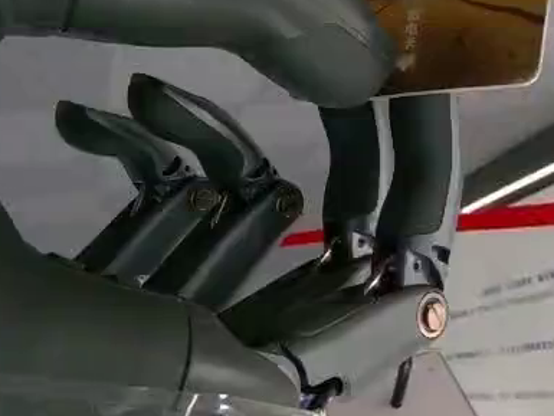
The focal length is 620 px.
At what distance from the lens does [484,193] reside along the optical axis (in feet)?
13.512

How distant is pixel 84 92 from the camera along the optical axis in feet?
7.330

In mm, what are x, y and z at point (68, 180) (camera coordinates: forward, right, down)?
(3004, -921, -130)

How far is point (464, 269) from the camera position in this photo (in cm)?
439.9

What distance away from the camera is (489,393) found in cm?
431.1

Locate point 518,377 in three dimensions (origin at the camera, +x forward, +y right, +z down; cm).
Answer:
(396.3, 159.3, 112.4)

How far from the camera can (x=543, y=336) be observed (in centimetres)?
368.1

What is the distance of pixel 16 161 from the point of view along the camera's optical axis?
2702 mm

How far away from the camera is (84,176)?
117.66 inches

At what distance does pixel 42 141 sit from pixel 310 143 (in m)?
1.188

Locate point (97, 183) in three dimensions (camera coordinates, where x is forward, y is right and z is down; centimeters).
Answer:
(313.5, -83.2, -12.3)

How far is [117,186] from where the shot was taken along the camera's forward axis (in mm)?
3232

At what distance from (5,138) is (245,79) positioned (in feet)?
3.066

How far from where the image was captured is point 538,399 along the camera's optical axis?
149.80 inches
